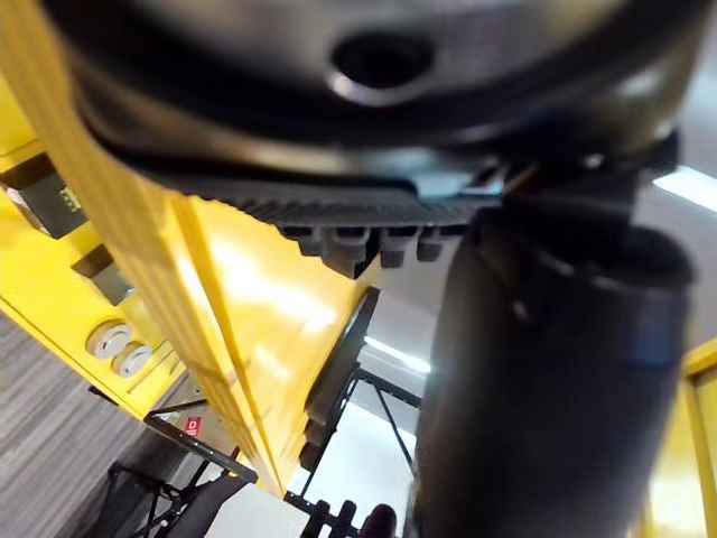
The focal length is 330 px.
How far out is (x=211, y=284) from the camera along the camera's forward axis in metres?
0.139

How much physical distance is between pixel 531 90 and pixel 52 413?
4.803 feet

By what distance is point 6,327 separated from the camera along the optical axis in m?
0.789

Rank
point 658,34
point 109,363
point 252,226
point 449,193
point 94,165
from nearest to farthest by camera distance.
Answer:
1. point 658,34
2. point 449,193
3. point 94,165
4. point 252,226
5. point 109,363

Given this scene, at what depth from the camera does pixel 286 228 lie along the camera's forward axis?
8.2 centimetres

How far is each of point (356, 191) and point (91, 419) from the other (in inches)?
63.26

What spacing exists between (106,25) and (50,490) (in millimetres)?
1704

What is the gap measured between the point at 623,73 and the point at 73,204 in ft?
2.421

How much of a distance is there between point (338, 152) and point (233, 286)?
11.8 cm

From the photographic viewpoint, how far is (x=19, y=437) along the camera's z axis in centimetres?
93.3

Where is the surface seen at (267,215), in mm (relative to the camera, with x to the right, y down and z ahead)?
(-22, -15, 68)

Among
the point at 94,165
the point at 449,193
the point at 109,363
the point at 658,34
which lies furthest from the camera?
the point at 109,363

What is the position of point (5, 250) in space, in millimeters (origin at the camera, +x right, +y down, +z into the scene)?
(-596, -61, 527)

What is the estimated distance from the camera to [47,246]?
0.589m

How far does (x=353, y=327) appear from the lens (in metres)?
0.662

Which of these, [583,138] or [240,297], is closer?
[583,138]

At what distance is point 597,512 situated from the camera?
0.135 feet

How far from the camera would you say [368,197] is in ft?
0.201

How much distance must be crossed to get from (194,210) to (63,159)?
3.5 centimetres

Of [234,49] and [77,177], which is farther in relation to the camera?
[77,177]

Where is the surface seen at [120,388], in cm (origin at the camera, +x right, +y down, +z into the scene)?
(-69.8, 27.6, 91.7)

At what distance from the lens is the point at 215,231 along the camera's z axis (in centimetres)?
11.9

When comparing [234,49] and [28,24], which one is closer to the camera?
[234,49]
